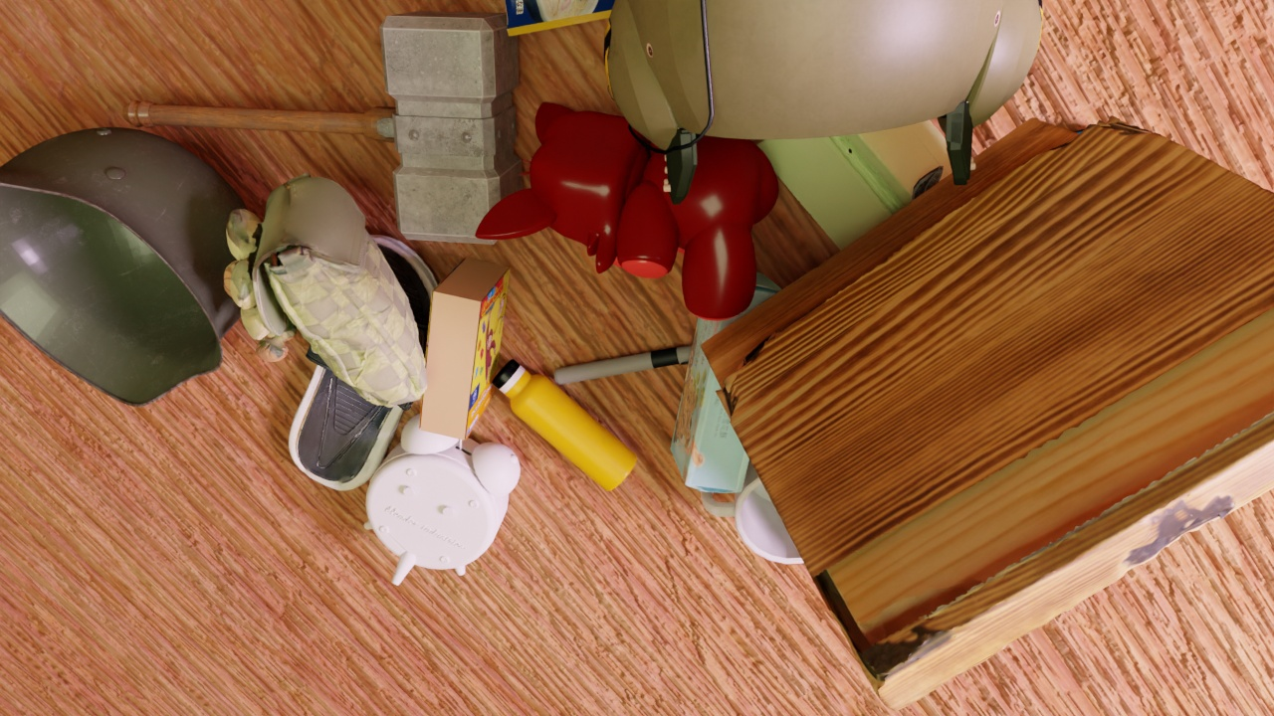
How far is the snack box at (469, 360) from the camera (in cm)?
77.3
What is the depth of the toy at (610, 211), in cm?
67.2
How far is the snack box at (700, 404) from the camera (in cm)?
74.4
